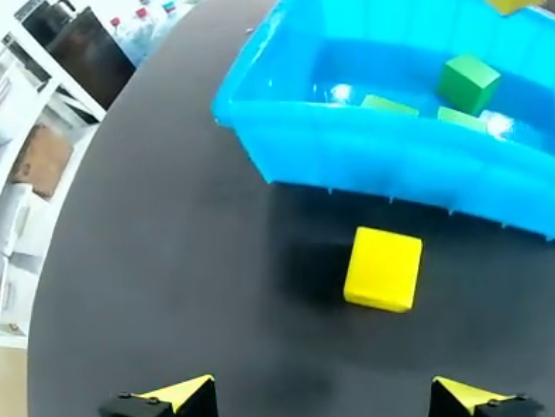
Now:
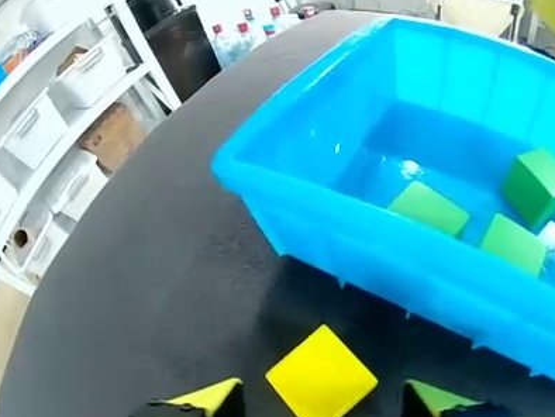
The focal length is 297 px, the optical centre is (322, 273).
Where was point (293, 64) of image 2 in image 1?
[219, 28]
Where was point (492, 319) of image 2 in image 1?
[460, 178]
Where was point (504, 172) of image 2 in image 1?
[436, 77]
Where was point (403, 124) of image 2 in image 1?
[339, 57]
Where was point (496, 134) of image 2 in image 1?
[422, 50]
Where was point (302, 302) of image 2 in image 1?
[298, 218]
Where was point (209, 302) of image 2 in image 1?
[216, 244]
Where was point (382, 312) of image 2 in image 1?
[368, 204]
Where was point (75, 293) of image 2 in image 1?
[75, 297]
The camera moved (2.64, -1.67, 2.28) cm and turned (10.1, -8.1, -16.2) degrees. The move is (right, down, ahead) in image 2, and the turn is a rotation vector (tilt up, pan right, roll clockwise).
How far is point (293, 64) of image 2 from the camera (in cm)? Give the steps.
Same point in image 1: (219, 28)
Lens distortion: too large to triangulate
Depth: about 25.4 cm
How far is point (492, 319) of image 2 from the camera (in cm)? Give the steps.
Same point in image 1: (460, 178)
Lens distortion: too large to triangulate
Depth: about 8.8 cm
